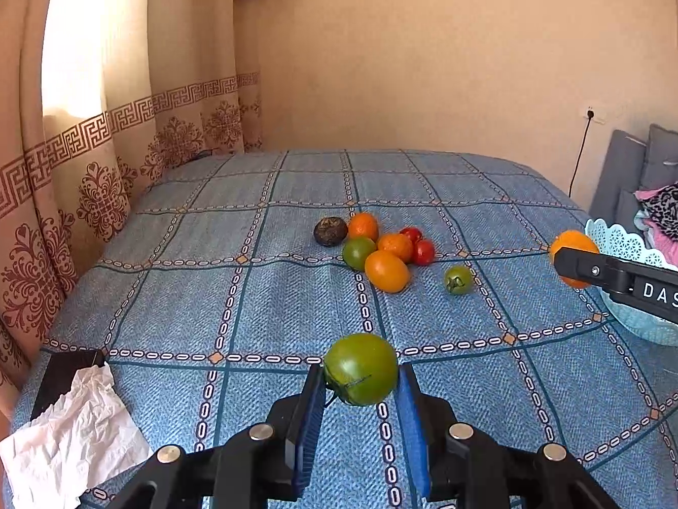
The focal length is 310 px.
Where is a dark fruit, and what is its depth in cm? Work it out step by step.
Position in the image: (330, 231)
Edge pixels: (312, 231), (347, 231)
Size in the image = 347 - 312 = 35 px
Actual size: about 4.0 cm
Distance from the camera = focal length * actual size / size in the image = 310 * 4.0 / 35 = 35.4 cm
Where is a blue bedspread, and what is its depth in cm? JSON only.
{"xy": [243, 313], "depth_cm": 26.7}
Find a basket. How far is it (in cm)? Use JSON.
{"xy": [623, 245], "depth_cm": 32.7}
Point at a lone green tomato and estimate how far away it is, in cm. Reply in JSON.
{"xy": [458, 280], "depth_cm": 29.0}
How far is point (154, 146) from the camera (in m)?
0.471
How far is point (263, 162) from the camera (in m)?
0.547
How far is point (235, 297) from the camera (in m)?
0.282
